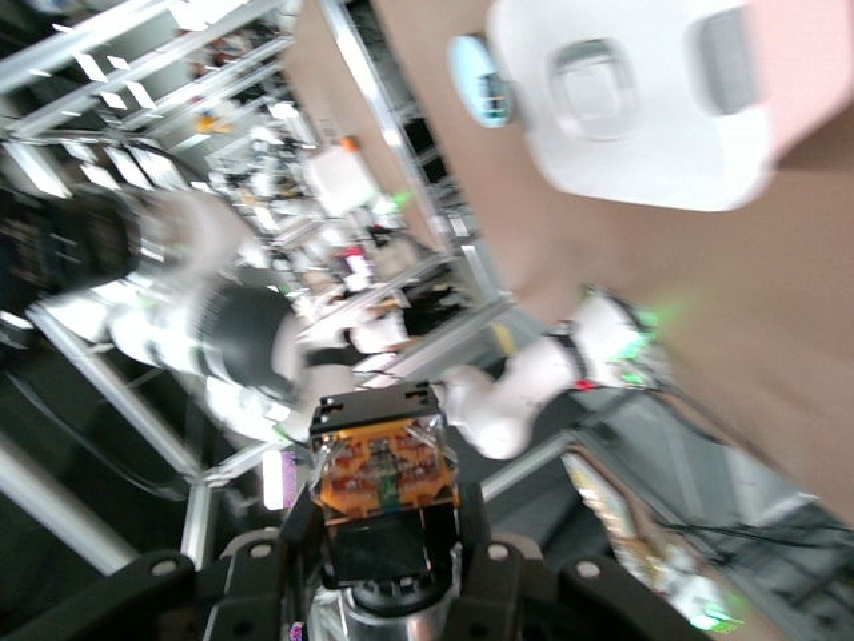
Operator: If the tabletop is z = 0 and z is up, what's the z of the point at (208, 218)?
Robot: Its height is 0.521 m.
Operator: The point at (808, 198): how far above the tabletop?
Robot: Its height is 0.000 m.
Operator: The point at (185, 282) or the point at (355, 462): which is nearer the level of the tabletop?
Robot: The point at (355, 462) is lower.
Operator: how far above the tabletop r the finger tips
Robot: I'd estimate 0.471 m.
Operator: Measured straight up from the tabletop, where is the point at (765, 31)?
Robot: Its height is 0.118 m.
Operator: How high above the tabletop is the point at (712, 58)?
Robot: Its height is 0.157 m.
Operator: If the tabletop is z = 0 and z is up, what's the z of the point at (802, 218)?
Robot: It's 0.000 m up.
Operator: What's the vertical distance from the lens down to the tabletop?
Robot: The camera is at 0.449 m.
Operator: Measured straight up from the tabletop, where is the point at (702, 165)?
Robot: It's 0.157 m up.
